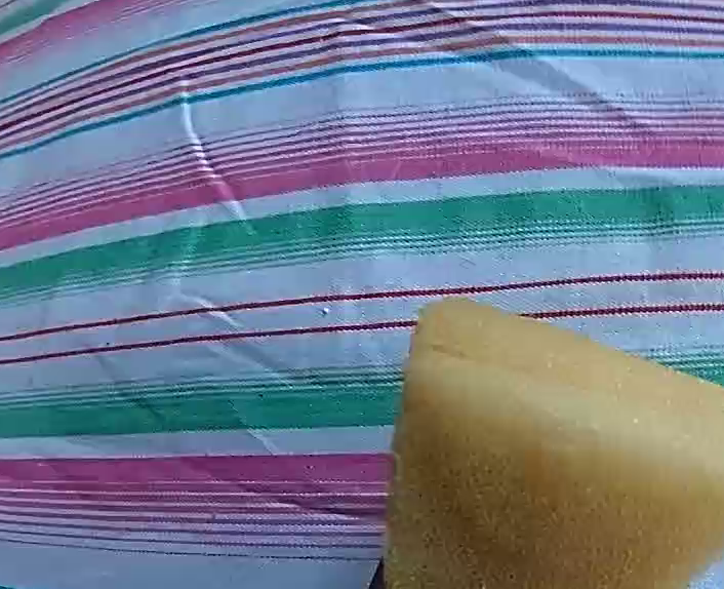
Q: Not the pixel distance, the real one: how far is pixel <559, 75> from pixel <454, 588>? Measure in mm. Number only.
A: 136
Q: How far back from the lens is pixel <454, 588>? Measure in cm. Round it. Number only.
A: 8
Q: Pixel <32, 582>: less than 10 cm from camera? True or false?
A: false
